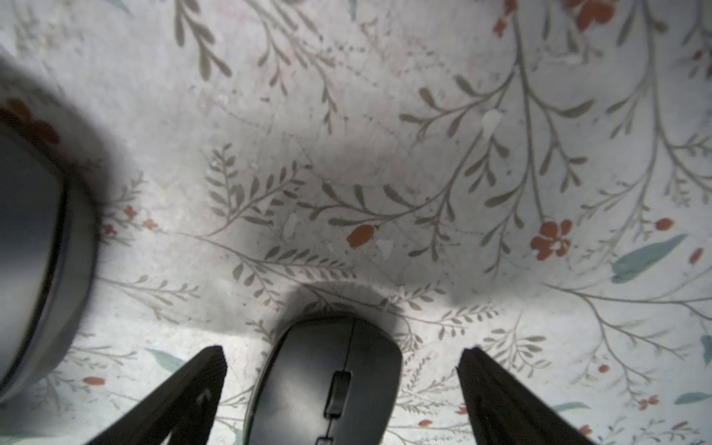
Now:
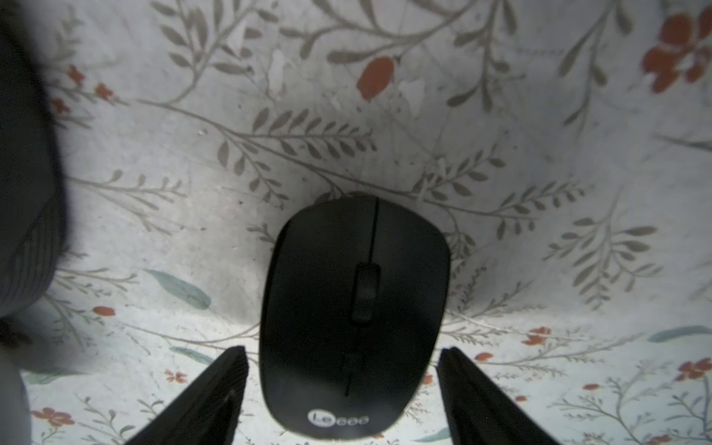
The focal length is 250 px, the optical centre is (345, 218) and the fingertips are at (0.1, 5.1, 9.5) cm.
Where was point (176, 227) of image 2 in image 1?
[184, 318]
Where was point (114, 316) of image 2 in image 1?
[102, 385]
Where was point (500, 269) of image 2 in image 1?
[440, 359]
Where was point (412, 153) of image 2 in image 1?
[381, 282]
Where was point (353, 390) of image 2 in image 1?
out of view
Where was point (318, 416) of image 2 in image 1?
out of view
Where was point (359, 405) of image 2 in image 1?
out of view
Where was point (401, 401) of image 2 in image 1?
out of view
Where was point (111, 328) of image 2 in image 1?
[96, 395]
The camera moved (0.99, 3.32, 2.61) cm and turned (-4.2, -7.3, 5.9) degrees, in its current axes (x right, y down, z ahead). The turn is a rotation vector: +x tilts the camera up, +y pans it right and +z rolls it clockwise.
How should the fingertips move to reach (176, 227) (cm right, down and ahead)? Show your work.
Match in image 1: (184, 318)
Lens distortion: small, but non-square pixels can throw off triangulation
Depth: about 8.6 cm
Right of the camera = (x - centre x) * depth / focal length = (176 - 345) * 8.6 / 250 = -5.8 cm
Down from the camera = (y - centre y) * depth / focal length = (227 - 218) * 8.6 / 250 = 0.3 cm
Offset = (right, down, depth) - fingertips = (-5.8, 0.3, 8.6) - (0.1, 5.1, 9.5) = (-5.9, -4.8, -0.9) cm
Is that point where the fingertips would close? no
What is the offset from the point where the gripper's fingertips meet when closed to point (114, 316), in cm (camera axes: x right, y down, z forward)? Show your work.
Match in image 1: (102, 385)
Lens distortion: small
Corrected for the turn = (102, 385) rotated by (4.2, 7.3, -5.9) degrees = (180, 364)
Shift in x = 180 - 114 = 66 px
Pixels from centre = 180 - 345 = -165 px
Depth = (focal length * move right - pixels from centre * move ahead) / shift = (250 * 0.99 - (-165) * 2.61) / 66 = (247.5 - (-430.65)) / 66 = 678.15 / 66 = 10.3 cm
Right of the camera: about -9.5 cm
Down from the camera: about 3.8 cm
Offset = (right, down, depth) - fingertips = (-9.5, 3.8, 10.3) - (0.1, 5.1, 9.5) = (-9.6, -1.3, 0.8) cm
Is that point where the fingertips would close? no
